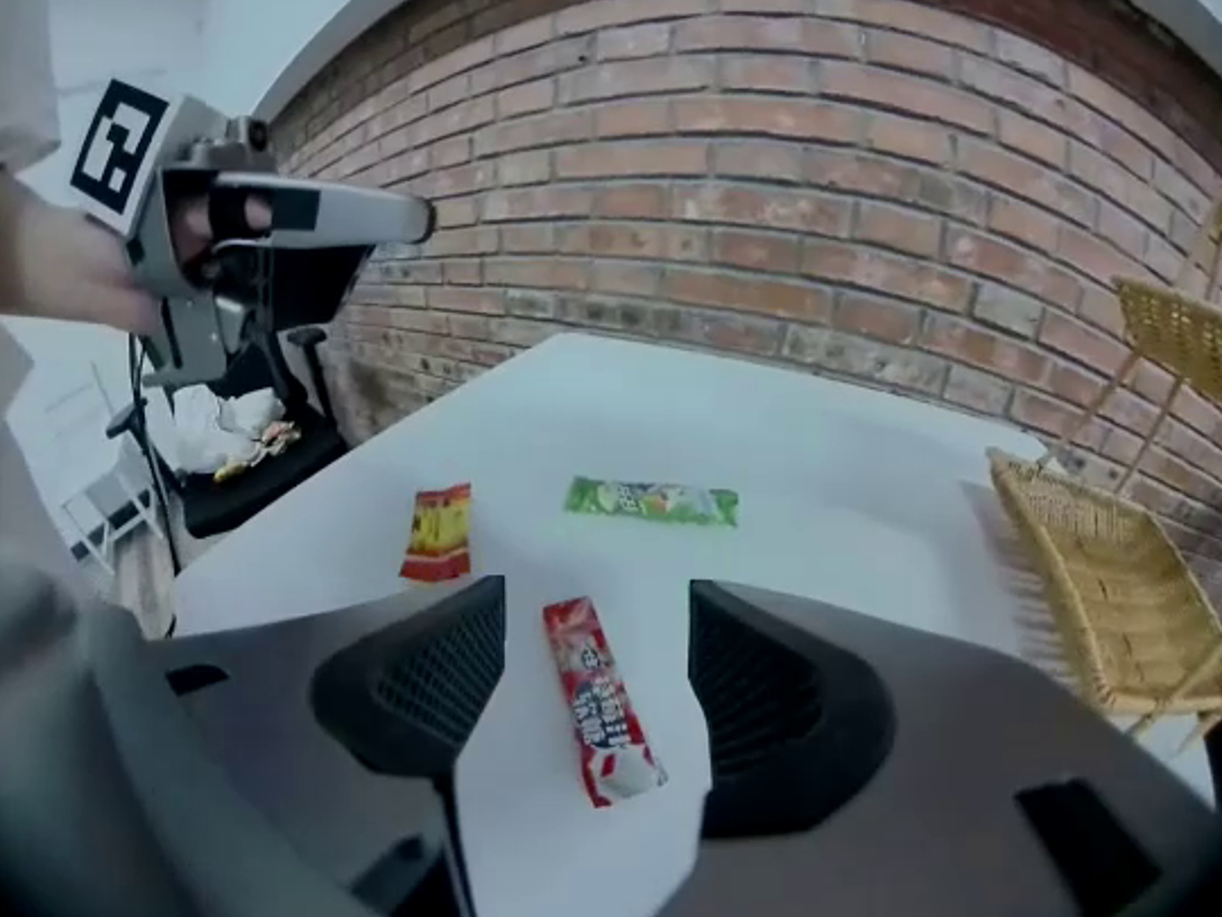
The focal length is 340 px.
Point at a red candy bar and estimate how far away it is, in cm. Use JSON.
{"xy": [600, 707], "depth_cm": 12.3}
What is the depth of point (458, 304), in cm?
68.6
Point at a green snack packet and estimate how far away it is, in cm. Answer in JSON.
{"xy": [612, 499], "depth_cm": 22.7}
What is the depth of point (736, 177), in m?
0.377
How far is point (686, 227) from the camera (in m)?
0.436
